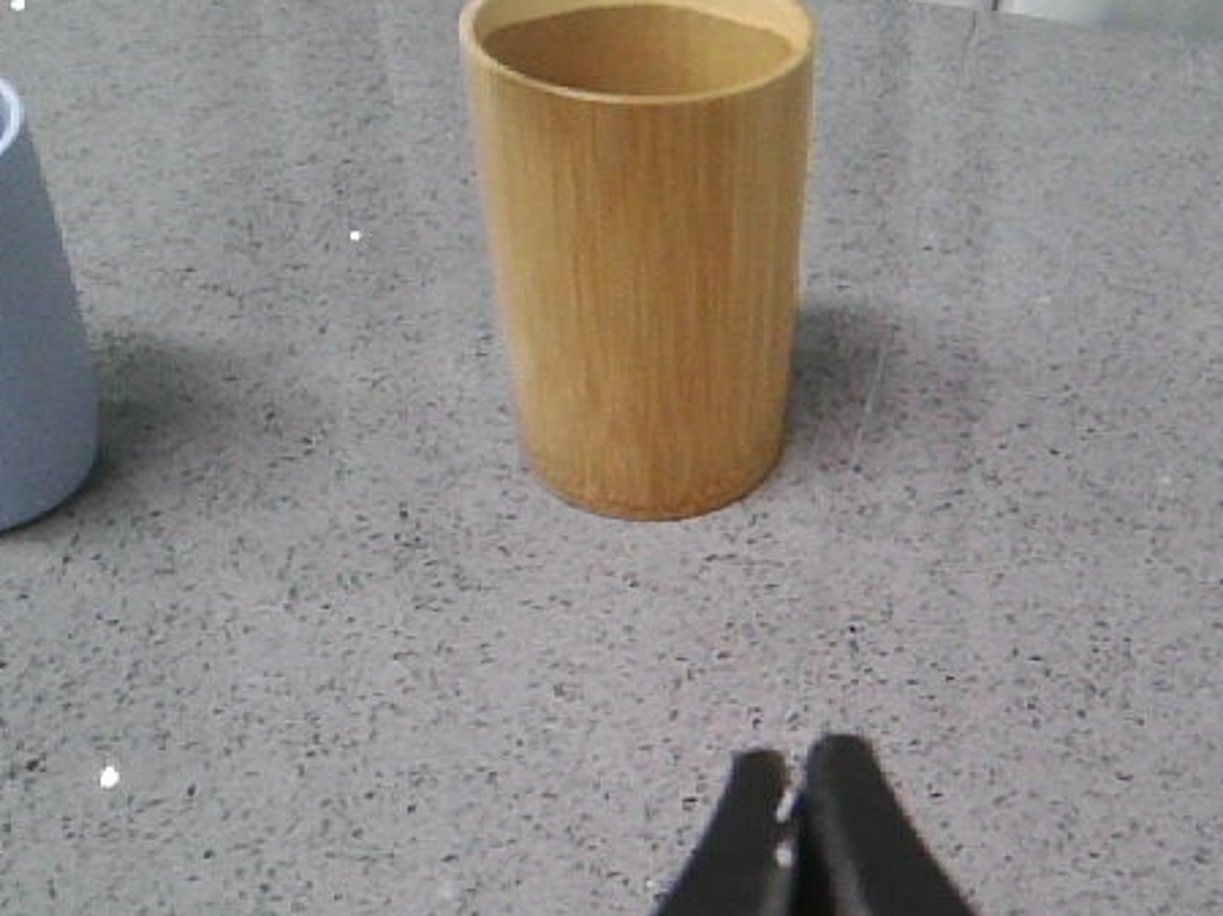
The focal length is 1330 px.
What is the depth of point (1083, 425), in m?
0.420
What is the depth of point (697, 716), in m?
0.327
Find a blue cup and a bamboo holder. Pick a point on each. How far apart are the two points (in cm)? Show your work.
Blue cup: pixel (20, 414), depth: about 33.7 cm
Bamboo holder: pixel (634, 395), depth: about 34.1 cm
Gap across the image: about 15.2 cm
Depth gap = 34.1 - 33.7 = 0.4 cm
Straight-line distance = sqrt(gap across the image^2 + depth gap^2) = sqrt(15.2^2 + 0.4^2) = 15.2 cm
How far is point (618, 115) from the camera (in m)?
0.289
